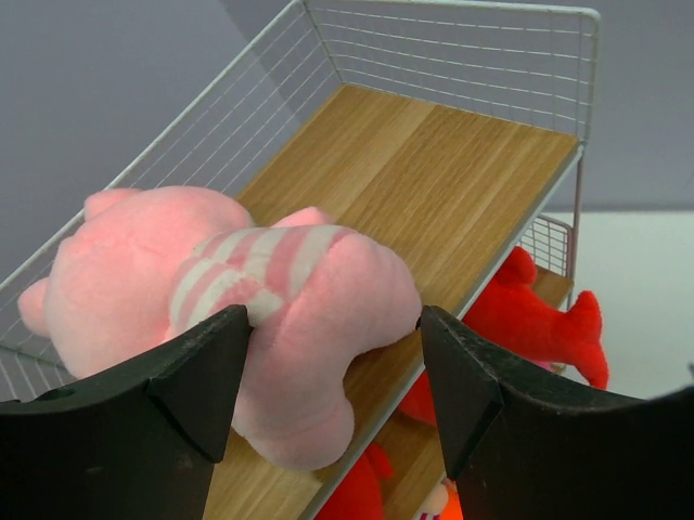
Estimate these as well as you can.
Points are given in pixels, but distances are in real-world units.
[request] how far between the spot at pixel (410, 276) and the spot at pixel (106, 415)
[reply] 13.3 centimeters
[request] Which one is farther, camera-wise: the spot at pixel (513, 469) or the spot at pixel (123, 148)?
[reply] The spot at pixel (123, 148)
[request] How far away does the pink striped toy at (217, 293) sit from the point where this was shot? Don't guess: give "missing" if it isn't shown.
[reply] 15.9 centimeters
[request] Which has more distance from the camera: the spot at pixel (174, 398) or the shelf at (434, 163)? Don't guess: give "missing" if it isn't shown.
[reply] The shelf at (434, 163)
